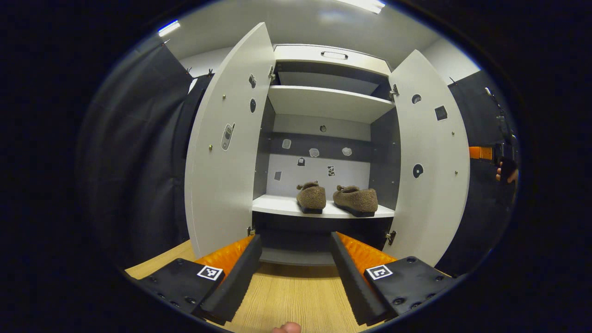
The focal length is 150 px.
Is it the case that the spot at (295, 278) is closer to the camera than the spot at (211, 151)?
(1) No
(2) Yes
(1) No

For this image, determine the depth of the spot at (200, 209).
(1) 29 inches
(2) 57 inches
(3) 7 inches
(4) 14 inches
(3) 7 inches

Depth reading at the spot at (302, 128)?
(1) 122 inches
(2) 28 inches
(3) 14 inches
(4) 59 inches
(2) 28 inches

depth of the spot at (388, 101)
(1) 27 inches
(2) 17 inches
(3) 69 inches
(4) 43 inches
(2) 17 inches

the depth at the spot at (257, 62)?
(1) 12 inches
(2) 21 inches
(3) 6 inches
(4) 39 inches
(1) 12 inches

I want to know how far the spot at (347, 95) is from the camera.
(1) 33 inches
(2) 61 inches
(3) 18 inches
(3) 18 inches

